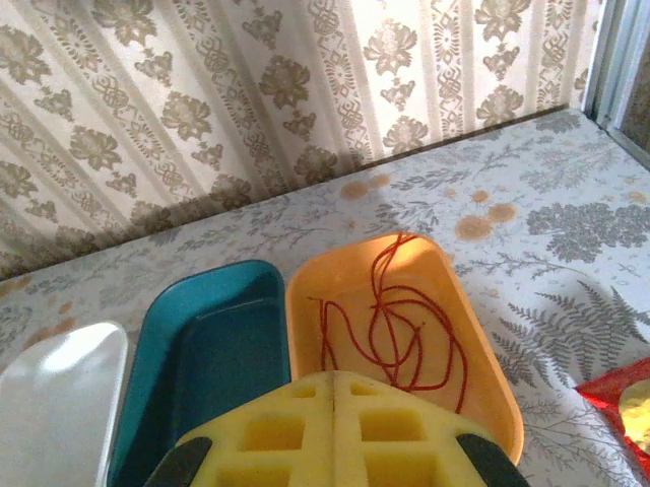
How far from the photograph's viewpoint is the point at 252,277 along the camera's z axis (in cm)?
46.0

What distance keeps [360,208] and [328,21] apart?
23.5cm

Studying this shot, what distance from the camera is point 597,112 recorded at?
561 millimetres

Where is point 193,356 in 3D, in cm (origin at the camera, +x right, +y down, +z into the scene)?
(-15.6, 13.2, 45.8)

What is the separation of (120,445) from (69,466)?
5.07 inches

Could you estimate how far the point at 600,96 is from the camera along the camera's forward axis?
547mm

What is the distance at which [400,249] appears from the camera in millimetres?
419

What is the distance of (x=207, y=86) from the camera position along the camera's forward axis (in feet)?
1.660

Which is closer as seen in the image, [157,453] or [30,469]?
[157,453]

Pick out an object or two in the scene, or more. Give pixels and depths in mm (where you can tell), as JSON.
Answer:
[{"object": "red cable", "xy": [406, 325]}, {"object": "orange tray", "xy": [505, 406], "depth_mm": 286}]

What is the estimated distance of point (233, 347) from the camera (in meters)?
0.451

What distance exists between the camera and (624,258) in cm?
39.6

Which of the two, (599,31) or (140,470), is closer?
(140,470)

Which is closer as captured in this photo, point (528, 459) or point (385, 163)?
point (528, 459)

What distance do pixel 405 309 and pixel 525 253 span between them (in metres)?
0.147

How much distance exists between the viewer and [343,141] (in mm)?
585

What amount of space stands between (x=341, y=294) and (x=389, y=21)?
0.333m

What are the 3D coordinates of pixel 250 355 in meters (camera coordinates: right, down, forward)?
(-0.086, 0.124, 0.438)
